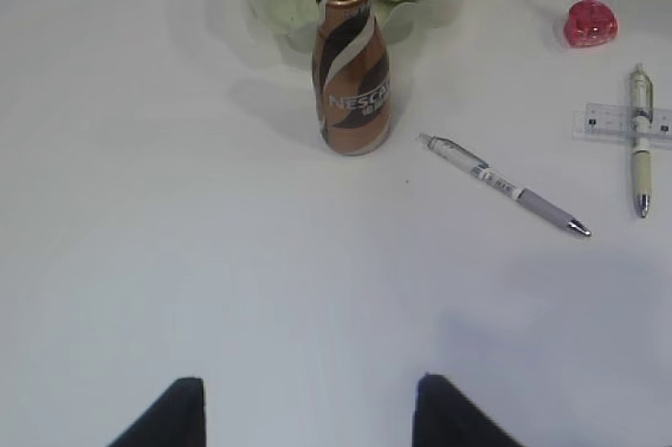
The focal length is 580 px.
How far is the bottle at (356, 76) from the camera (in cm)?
41.2
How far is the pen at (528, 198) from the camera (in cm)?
43.6
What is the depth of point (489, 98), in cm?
48.0
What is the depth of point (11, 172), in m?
0.518
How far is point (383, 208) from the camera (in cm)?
44.4
